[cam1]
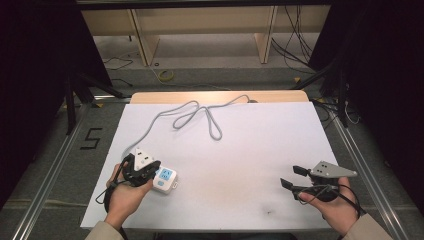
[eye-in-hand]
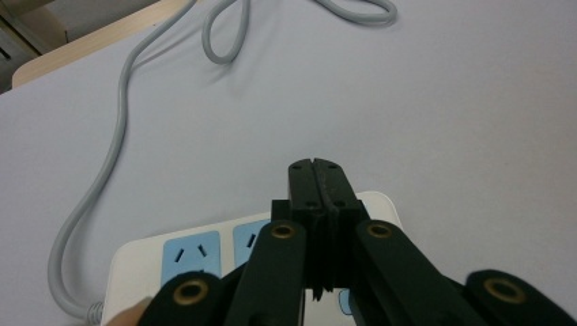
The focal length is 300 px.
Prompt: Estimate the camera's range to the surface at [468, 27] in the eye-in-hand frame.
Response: 26.3 centimeters

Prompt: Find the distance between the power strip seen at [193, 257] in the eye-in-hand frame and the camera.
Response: 16.3 centimeters

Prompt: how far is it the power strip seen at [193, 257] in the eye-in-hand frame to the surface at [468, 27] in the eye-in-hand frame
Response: 29.5 centimeters

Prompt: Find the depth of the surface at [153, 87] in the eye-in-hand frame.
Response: 29.4 centimeters

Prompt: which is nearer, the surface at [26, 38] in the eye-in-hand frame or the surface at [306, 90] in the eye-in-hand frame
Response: the surface at [306, 90] in the eye-in-hand frame

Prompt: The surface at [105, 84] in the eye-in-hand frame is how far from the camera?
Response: 30.9 centimeters

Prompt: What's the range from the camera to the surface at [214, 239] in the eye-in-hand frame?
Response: 16.6 centimeters

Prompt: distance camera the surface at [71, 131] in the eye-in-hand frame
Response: 28.1 centimeters

